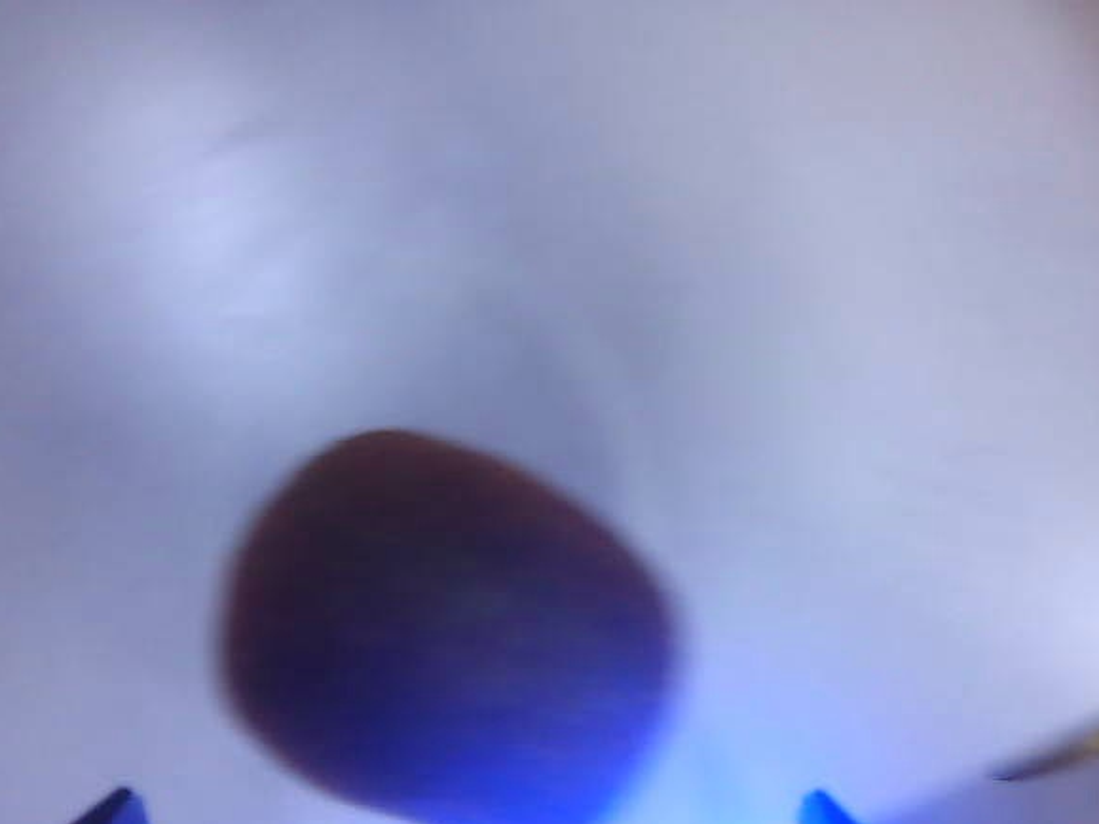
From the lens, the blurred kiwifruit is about 0.166m away.
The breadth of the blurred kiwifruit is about 0.088m.
